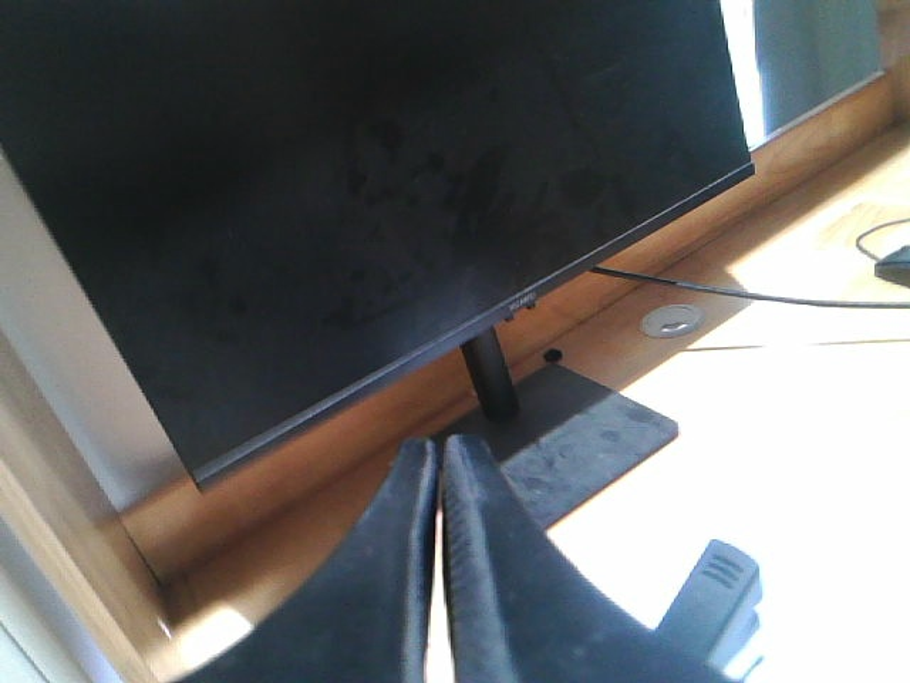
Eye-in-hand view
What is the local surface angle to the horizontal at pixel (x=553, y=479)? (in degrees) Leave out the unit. 1
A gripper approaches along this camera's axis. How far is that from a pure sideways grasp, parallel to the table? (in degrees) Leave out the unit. 27
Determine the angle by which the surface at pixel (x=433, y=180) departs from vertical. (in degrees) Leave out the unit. 2
